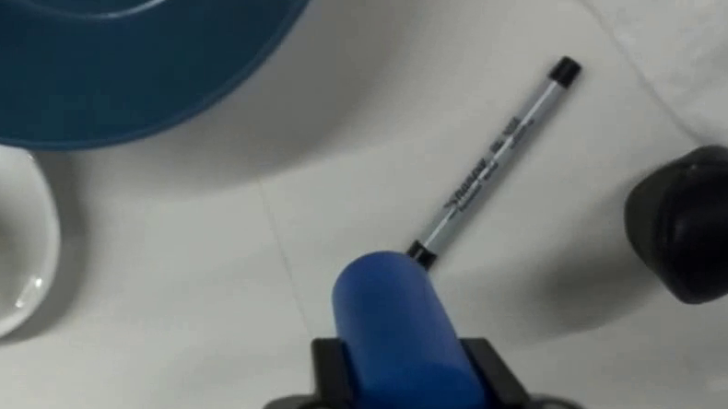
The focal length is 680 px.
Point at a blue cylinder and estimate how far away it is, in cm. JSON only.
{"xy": [414, 378], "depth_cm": 14.0}
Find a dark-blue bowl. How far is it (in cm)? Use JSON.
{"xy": [45, 55], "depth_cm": 22.6}
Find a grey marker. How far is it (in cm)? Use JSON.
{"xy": [435, 239], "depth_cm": 28.3}
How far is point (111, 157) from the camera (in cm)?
27.0
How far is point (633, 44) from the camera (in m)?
0.254
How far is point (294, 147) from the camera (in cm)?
27.0
